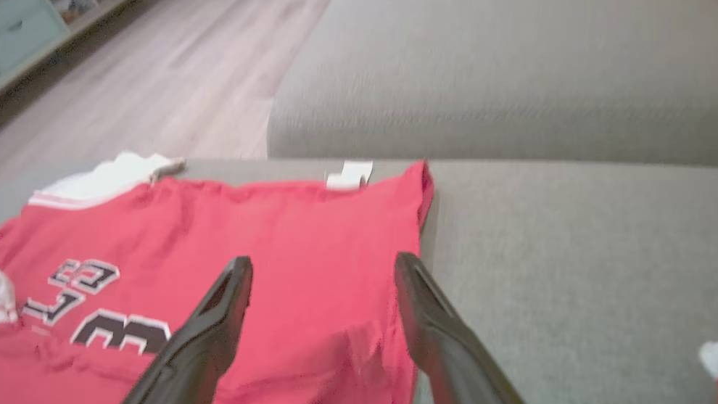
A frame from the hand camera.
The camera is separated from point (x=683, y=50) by 37.4 cm.
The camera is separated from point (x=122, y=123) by 128.5 cm.
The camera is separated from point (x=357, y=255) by 21.9 cm.
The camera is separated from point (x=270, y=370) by 16.1 cm.
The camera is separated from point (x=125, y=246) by 25.7 cm.
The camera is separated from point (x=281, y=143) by 46.0 cm.
